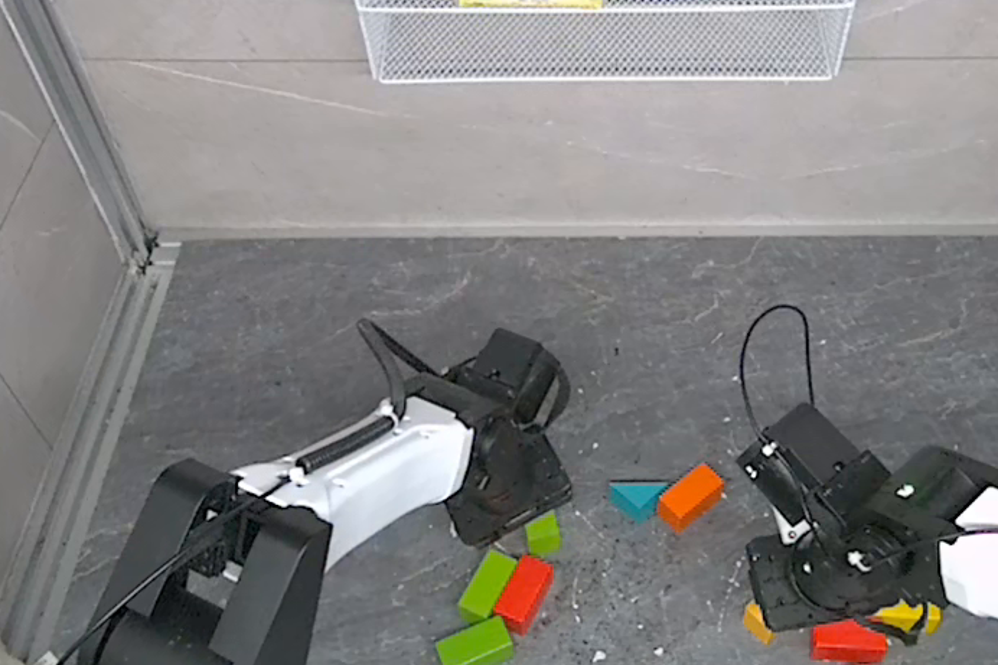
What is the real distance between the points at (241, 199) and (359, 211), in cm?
13.8
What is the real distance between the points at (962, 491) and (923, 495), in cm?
2.1
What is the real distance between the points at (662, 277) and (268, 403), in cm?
45.0
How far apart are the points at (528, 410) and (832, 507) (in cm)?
25.3
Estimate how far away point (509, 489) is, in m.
0.824
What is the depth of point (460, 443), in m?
0.674
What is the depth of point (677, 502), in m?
0.979
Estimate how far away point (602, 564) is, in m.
0.966
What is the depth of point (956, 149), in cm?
117.2
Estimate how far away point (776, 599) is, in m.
0.752
